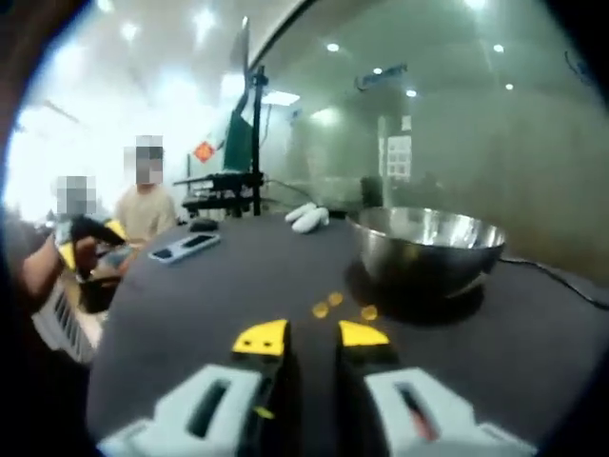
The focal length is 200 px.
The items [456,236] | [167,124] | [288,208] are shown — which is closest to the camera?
[456,236]

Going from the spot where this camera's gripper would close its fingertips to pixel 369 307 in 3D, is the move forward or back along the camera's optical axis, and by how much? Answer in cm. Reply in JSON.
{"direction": "forward", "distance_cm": 6.4}

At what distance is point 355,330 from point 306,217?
420 mm

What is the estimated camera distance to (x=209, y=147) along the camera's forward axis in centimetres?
319.2

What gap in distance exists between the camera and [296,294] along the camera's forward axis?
227mm

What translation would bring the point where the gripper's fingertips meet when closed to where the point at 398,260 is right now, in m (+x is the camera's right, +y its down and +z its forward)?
(0.059, -0.031, 0.025)

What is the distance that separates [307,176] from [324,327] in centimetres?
94.2

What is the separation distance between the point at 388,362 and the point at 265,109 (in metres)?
1.648

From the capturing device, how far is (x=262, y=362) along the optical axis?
66 mm

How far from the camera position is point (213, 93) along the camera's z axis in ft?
8.716

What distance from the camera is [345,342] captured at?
0.270 ft

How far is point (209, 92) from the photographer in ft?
8.566

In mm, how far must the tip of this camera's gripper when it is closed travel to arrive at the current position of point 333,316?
67

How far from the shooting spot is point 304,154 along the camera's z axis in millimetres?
1025

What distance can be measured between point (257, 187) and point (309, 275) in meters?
0.699

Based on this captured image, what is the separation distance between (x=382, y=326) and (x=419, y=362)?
5.6cm

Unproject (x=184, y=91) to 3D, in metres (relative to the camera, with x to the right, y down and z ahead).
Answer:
(-2.237, -2.424, 2.305)

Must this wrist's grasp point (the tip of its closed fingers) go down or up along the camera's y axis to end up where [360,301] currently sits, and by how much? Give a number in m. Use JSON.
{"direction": "down", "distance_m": 0.024}

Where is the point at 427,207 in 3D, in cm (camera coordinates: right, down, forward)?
(33.7, -7.0, 51.6)

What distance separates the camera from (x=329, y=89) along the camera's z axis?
2.442 ft

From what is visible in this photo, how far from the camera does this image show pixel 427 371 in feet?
0.345

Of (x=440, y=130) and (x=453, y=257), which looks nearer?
(x=453, y=257)

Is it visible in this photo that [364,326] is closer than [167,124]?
Yes

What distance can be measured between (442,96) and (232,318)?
0.667 metres

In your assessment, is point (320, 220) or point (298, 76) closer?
point (320, 220)

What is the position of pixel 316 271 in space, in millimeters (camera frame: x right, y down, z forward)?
(5, 59, 287)

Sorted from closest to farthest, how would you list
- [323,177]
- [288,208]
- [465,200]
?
[465,200], [323,177], [288,208]
